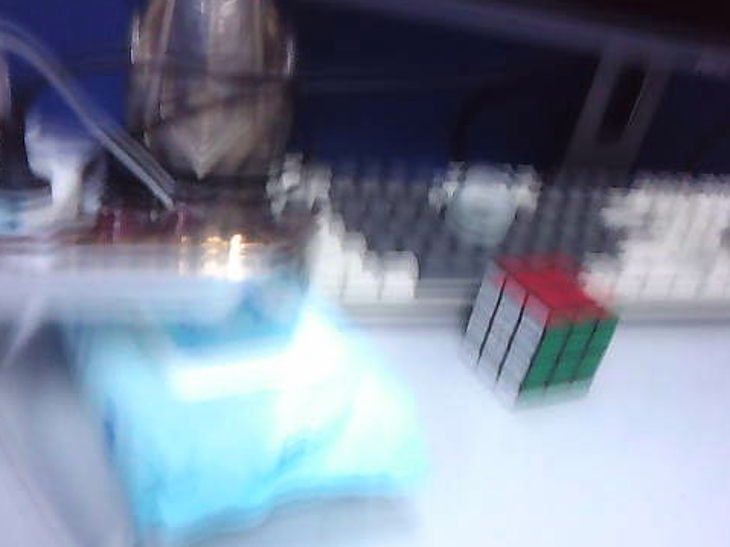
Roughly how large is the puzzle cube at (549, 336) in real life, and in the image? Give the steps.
True size ≈ 7.6 cm
Opposite edges: (475, 299), (599, 361)
Size in pixels = √((599 - 475)² + (361 - 299)²) = 139 px
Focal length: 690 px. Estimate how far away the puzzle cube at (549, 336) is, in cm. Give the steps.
Depth = focal length × true size / size in pixels = 690 × 7.6 / 139 = 37.7 cm
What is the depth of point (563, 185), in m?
0.529
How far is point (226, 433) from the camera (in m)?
0.250
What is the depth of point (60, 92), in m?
0.578
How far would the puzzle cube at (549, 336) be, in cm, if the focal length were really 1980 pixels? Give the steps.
Depth = focal length × true size / size in pixels = 1980 × 7.6 / 139 = 108.3 cm
